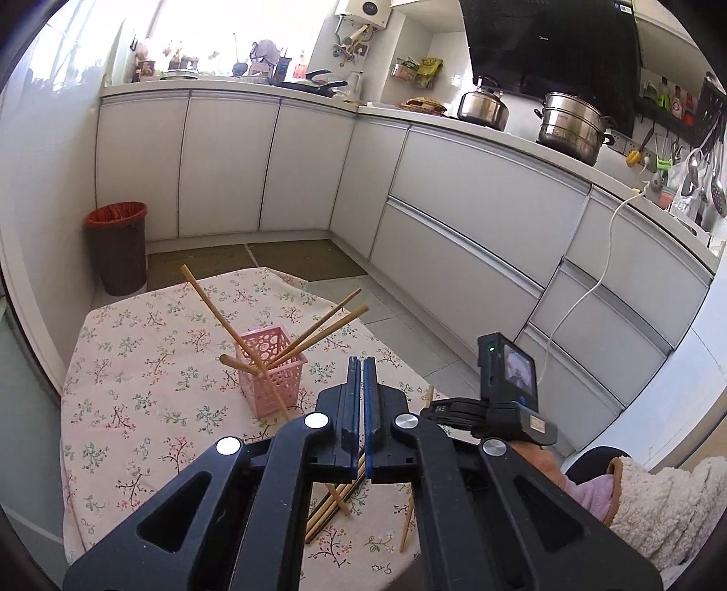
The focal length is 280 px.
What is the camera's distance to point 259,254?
4.103 feet

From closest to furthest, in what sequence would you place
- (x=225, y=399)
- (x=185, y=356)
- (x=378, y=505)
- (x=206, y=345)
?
(x=378, y=505), (x=225, y=399), (x=185, y=356), (x=206, y=345)

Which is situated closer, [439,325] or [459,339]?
[459,339]

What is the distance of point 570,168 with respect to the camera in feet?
1.725

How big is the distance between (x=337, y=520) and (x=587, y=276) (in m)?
0.753

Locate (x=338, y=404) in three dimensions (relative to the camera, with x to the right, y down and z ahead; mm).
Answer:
(-9, 36, 90)

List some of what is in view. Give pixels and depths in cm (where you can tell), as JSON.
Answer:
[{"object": "red liner", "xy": [117, 215]}, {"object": "pink perforated holder", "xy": [271, 374], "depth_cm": 30.8}, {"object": "floral tablecloth", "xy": [136, 378], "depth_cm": 31.7}]

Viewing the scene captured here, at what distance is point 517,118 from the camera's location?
105.0 centimetres

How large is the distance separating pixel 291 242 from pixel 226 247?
0.348 m

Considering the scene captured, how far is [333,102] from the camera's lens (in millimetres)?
1068

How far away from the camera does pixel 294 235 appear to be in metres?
1.430

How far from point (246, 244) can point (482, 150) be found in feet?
3.687

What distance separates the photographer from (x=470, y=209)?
2.717 feet

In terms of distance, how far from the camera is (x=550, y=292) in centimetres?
65.7

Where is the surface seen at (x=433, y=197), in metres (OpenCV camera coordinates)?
(0.247, -0.357, 0.940)

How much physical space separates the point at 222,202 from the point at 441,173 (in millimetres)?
918

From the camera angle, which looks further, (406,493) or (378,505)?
(406,493)

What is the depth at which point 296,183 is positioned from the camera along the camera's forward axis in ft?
4.064
